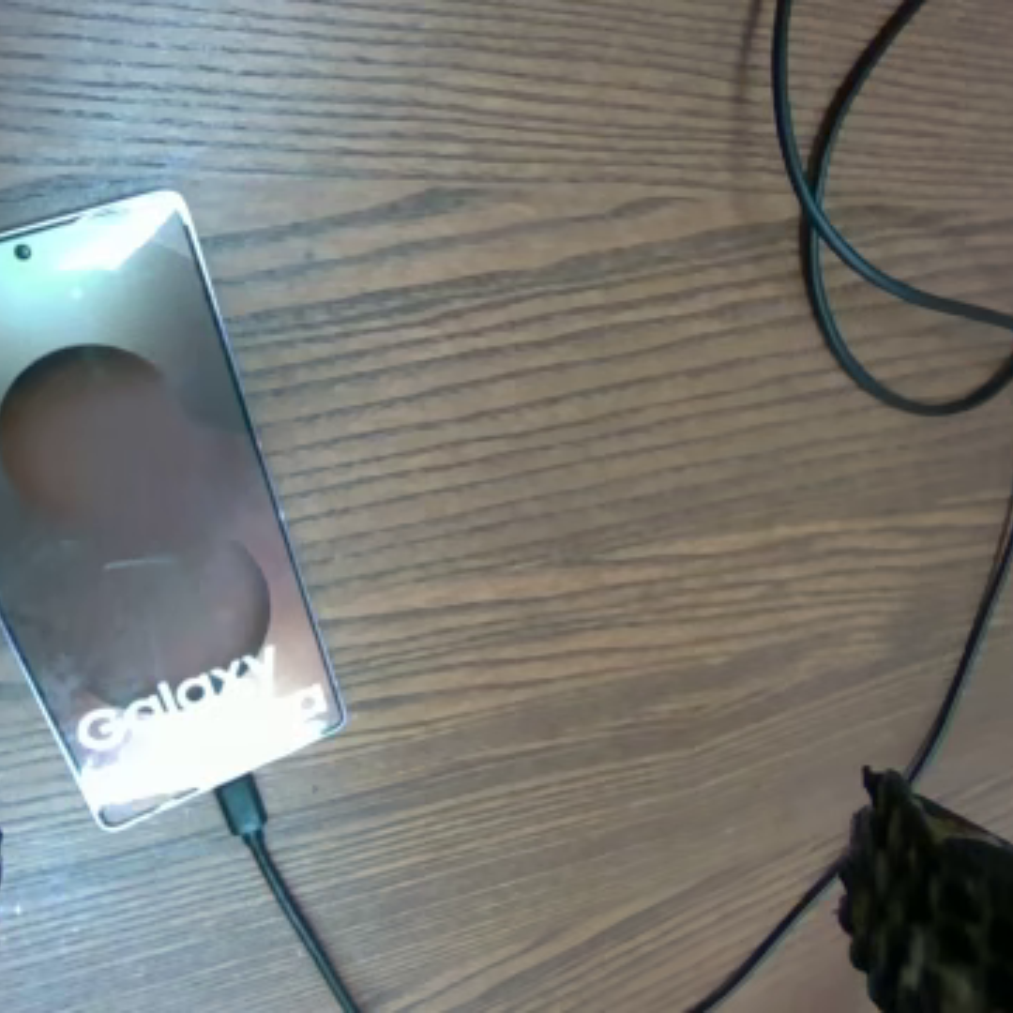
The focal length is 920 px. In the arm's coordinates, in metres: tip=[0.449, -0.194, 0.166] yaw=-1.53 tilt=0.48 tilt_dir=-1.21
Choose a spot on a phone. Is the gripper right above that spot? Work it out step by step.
Phone: at (46, 327)
Spot straight below the gripper: (143, 459)
Gap right in the image ≈ -0.020 m
Gap up in the image ≈ 0.035 m
Image right, in the arm's axes = (cos(yaw), sin(yaw)) = (cos(-1.53), sin(-1.53)) = (0.041, -0.999)
Image up, in the arm's axes = (-sin(yaw), cos(yaw)) = (0.999, 0.041)
Move = gap right × image right + gap up × image up = -0.020 × (0.041, -0.999) + 0.035 × (0.999, 0.041) = (0.034, 0.021) m
New position = tip + move = (0.449, -0.194) + (0.034, 0.021) = (0.483, -0.173) m
Length of the move = √(0.034² + 0.021²) = 0.040 m
Lined up (within 0.02 m)? 0.040 ≥ 0.02, so no
